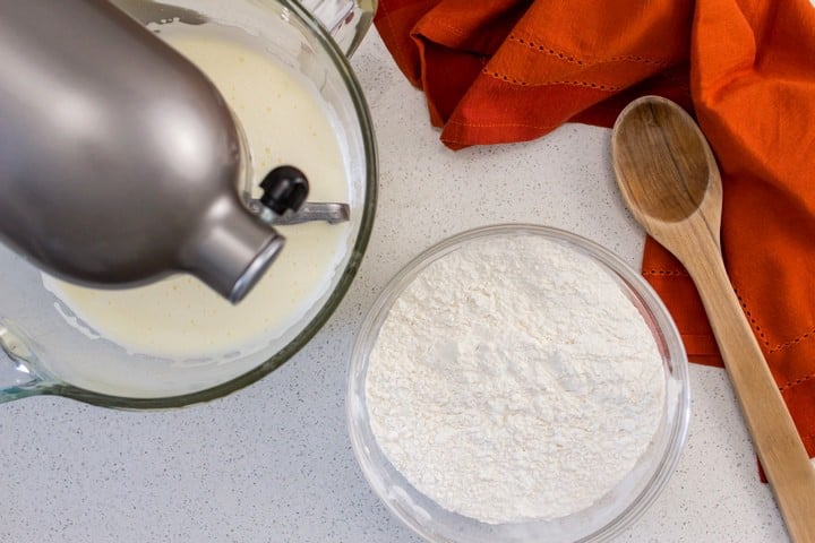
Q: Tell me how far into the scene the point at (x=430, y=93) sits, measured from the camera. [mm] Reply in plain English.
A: The camera is separated from the point at (x=430, y=93) by 732 mm.
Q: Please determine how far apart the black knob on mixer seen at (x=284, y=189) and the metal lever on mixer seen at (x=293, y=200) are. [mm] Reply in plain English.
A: The segment joining the black knob on mixer seen at (x=284, y=189) and the metal lever on mixer seen at (x=293, y=200) has a length of 7 mm.
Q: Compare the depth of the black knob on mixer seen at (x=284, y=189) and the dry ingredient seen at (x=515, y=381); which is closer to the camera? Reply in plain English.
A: When the black knob on mixer seen at (x=284, y=189) and the dry ingredient seen at (x=515, y=381) are compared by distance to the camera, the closer is the black knob on mixer.
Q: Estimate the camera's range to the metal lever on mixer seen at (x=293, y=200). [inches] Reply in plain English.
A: In this image, the depth of the metal lever on mixer seen at (x=293, y=200) is roughly 20.9 in.
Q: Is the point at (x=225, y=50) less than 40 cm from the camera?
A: Nope
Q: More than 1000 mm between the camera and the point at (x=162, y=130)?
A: Nope
